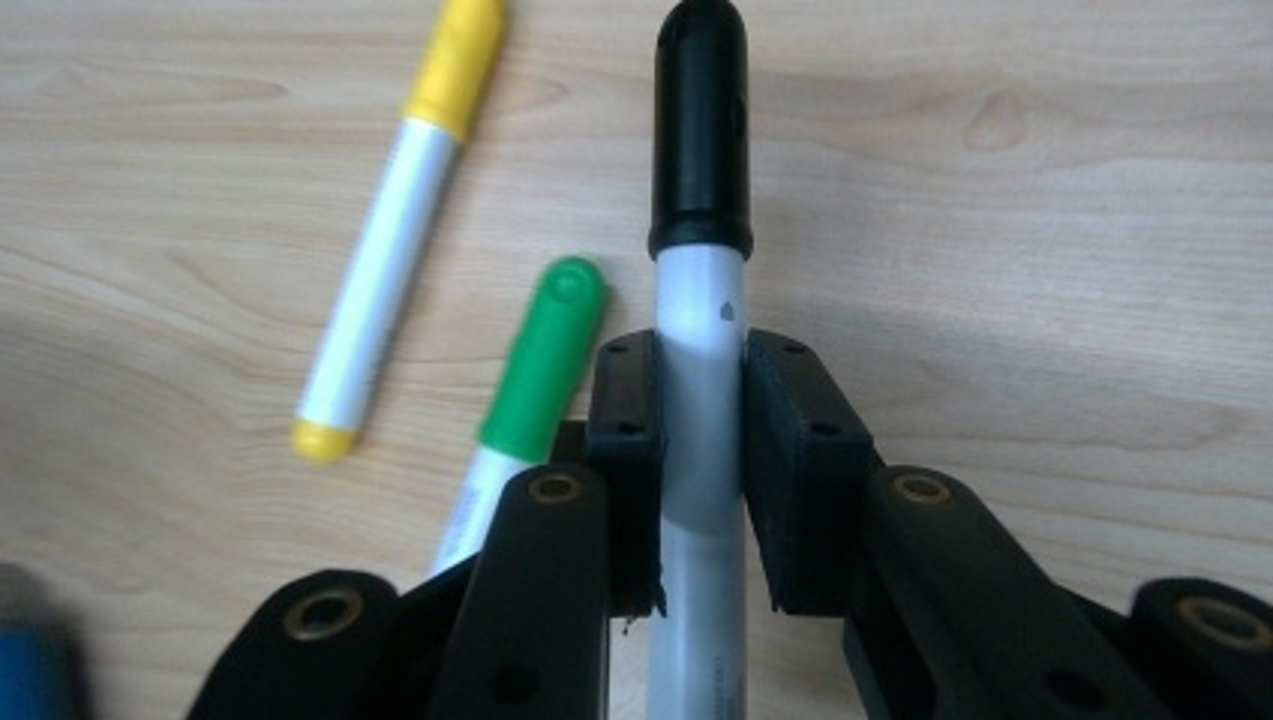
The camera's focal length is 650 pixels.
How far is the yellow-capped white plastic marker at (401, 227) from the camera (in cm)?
16.5
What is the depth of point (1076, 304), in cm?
13.0
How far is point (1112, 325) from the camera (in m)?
0.127
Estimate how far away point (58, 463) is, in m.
0.199
